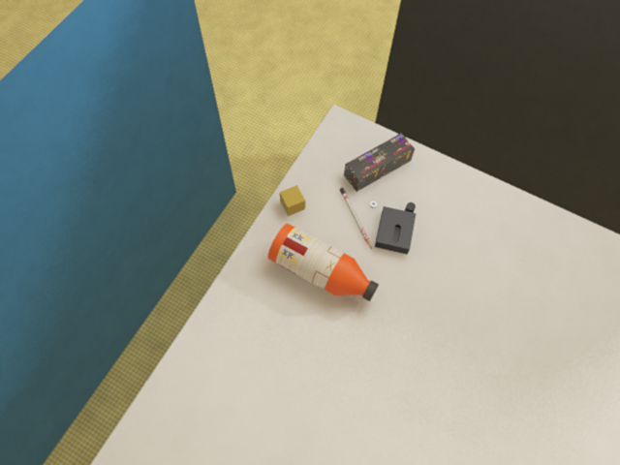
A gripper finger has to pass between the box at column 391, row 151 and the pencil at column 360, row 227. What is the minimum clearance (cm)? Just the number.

1.6

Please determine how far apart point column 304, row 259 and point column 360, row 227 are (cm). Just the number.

13.3

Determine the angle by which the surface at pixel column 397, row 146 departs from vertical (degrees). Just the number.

90

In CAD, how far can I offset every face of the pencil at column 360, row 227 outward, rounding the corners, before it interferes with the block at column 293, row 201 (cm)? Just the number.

6.7

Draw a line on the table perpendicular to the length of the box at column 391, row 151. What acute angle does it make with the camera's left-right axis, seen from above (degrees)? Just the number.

55

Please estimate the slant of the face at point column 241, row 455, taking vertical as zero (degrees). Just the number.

90

